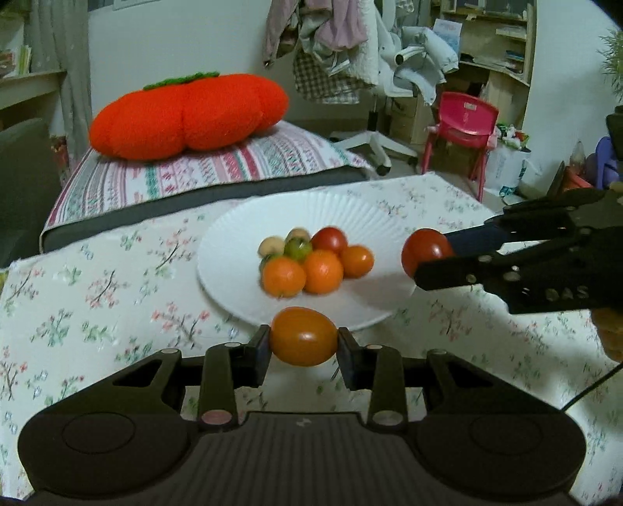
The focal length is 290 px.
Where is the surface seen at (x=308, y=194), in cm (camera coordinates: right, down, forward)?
(0.6, -9.0, 35.3)

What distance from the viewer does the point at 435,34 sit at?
886 mm

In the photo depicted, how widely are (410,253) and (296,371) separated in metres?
0.123

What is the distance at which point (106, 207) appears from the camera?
0.322 meters

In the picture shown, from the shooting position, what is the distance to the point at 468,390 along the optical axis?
0.066 m

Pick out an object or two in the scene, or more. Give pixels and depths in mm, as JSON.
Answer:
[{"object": "ribbed white plate", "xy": [374, 218], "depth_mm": 324}, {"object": "smooth orange tomato", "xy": [303, 335], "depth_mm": 133}]

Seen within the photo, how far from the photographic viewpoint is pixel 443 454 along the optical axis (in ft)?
0.148

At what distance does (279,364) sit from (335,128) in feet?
6.648

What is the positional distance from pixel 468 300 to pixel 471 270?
0.185 meters

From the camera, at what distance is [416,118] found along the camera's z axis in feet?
5.747

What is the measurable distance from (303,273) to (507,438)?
0.211m

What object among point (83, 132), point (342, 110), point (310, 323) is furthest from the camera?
point (342, 110)

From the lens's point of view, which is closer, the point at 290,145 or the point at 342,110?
the point at 290,145

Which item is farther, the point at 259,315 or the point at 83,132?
the point at 83,132

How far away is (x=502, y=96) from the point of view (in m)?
1.166

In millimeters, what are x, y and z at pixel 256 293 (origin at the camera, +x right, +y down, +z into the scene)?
(-42, 24, 253)

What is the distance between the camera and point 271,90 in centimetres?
42.4

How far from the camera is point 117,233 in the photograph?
1.034 ft
